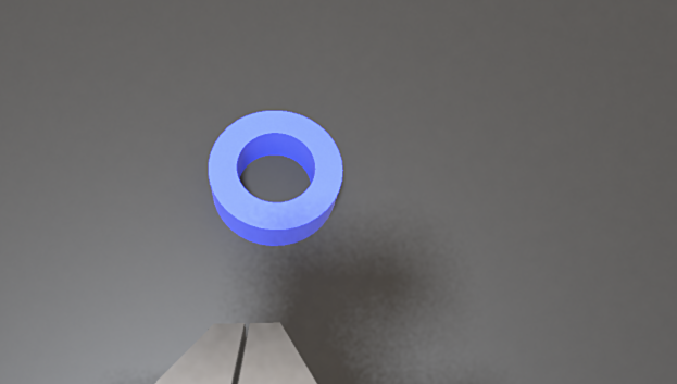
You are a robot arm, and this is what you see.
From the lens, the spot at (150, 8) is about 25 centimetres away.
The distance between the lens and the spot at (492, 99) is 25 centimetres.
Straight-line distance, the spot at (368, 133) to the spot at (241, 157): 6 centimetres.
From the look of it, the spot at (123, 184) is 21 centimetres from the camera.
In this image, the depth of the spot at (390, 198) is roughly 22 centimetres.
